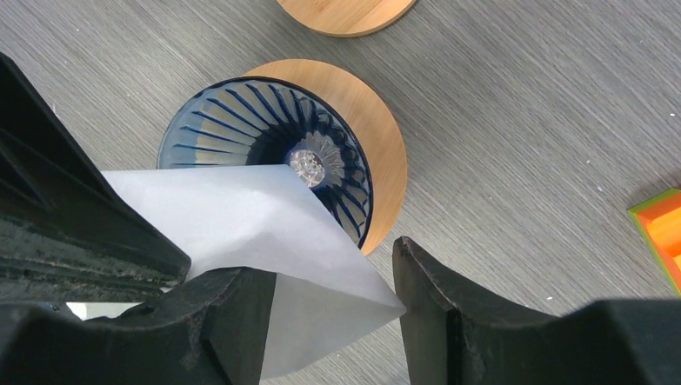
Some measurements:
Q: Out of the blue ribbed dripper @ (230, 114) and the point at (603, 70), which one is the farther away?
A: the point at (603, 70)
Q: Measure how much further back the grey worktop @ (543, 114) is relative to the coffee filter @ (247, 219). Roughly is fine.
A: ~13 centimetres
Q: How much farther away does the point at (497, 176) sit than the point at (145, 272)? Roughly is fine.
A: ~18 centimetres
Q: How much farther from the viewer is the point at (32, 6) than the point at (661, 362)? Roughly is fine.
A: ~29 centimetres
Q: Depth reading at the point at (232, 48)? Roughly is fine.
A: ~30 centimetres
